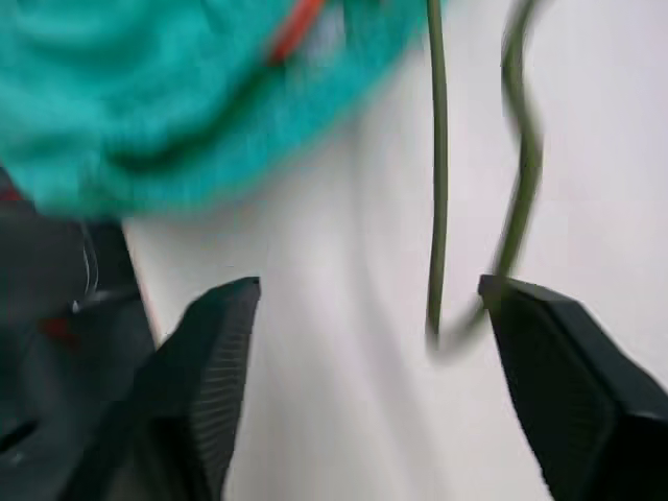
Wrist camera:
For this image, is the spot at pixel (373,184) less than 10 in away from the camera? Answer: yes
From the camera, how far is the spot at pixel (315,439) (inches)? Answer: 7.3
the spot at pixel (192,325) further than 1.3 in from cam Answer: yes
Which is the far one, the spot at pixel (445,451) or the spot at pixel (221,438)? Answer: spot at pixel (445,451)
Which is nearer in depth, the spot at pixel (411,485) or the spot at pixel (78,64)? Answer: spot at pixel (78,64)
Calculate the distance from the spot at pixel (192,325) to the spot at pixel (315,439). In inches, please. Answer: 5.3
